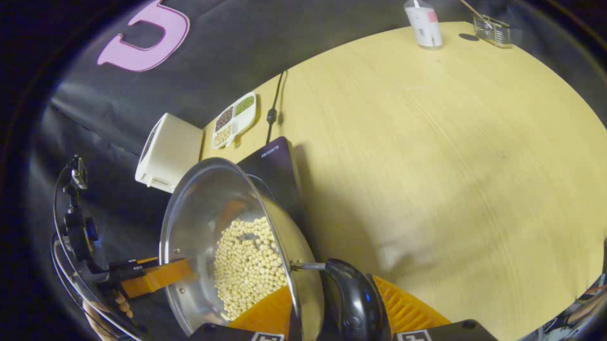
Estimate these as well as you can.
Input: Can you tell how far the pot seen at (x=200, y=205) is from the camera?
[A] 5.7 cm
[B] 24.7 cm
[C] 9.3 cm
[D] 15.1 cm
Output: B
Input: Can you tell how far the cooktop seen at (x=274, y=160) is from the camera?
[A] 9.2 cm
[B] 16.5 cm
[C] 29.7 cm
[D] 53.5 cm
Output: C
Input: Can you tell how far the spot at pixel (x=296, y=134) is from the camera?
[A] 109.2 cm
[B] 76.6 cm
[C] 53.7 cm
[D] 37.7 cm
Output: D
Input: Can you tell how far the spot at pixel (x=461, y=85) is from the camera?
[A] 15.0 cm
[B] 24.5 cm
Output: B
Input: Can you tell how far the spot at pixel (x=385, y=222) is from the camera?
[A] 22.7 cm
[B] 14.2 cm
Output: A
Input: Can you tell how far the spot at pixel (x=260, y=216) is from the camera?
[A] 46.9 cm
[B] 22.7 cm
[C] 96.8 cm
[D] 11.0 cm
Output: B
